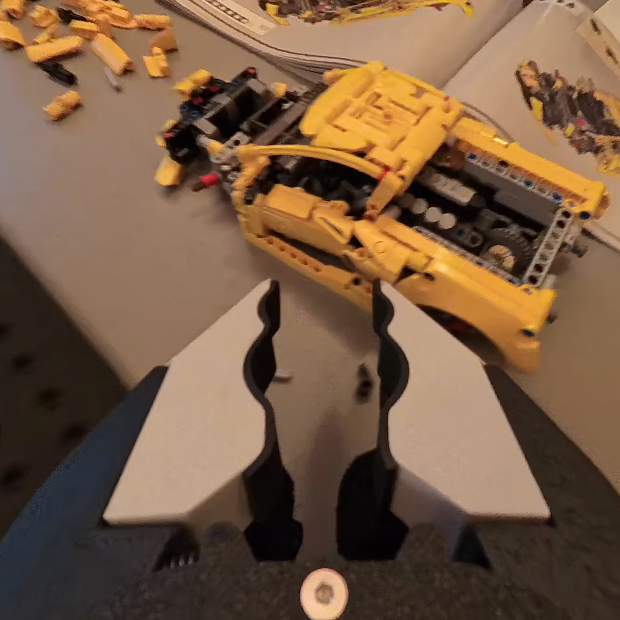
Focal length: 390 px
From the camera, how far is the spot at x=471, y=340?
a) 20.7 cm b) 29.3 cm
=> a
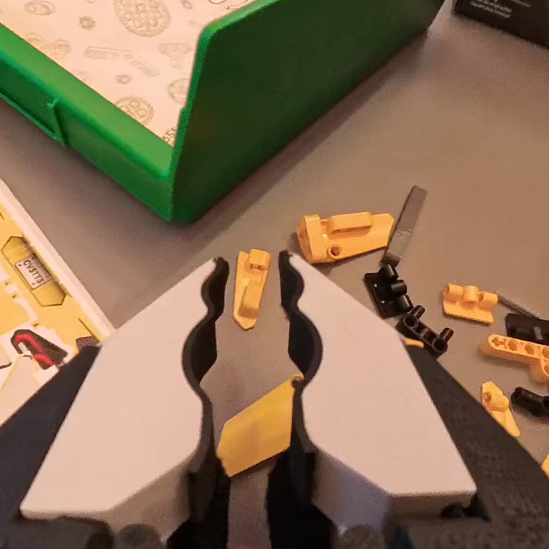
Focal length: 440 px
From the camera, how far is the spot at x=342, y=252?
a) 21.0 cm b) 39.7 cm
=> a
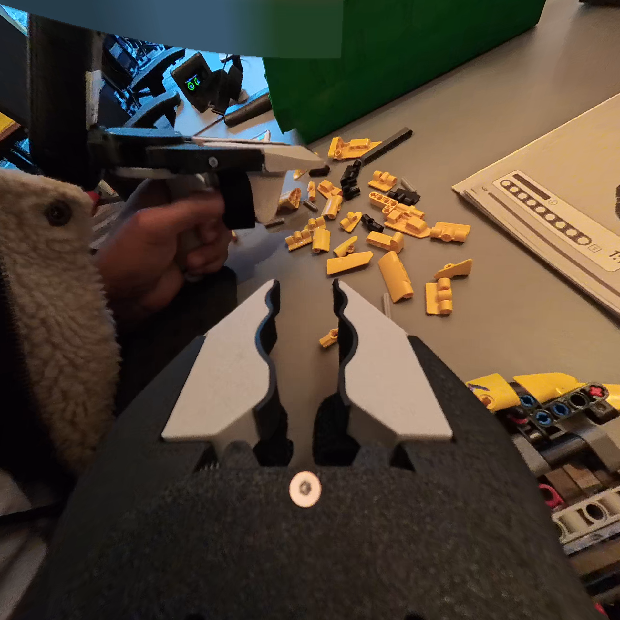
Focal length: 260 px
From the camera, how far is the spot at x=239, y=408?
a) 12.6 cm b) 3.7 cm c) 6.9 cm
=> c
